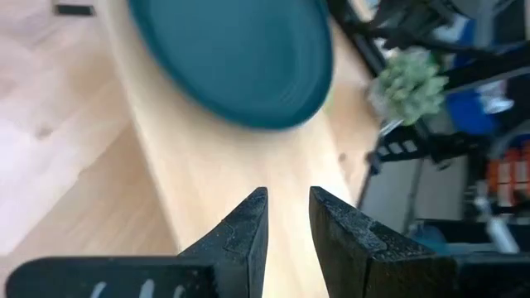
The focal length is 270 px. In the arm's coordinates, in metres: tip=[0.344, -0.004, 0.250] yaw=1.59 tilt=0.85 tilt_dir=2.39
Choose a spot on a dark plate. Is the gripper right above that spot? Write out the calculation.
Dark plate: pixel (242, 50)
Going straight down, the gripper lands at: (185, 203)
Gap right in the picture ≈ 0.032 m
Gap up in the picture ≈ 0.127 m
Picture right, in the arm's axes = (cos(yaw), sin(yaw)) = (cos(1.59), sin(1.59)) = (-0.019, 1.000)
Picture up, in the arm's axes = (-sin(yaw), cos(yaw)) = (-1.000, -0.019)
Move = gap right × picture right + gap up × picture up = 0.032 × (-0.019, 1.000) + 0.127 × (-1.000, -0.019) = (-0.128, 0.030) m
Goal = tip + move = (0.344, -0.004) + (-0.128, 0.030) = (0.216, 0.026) m
Length of the move = √((-0.128)² + 0.030²) = 0.131 m
Lined up (within 0.02 m)? 0.131 ≥ 0.02, so no
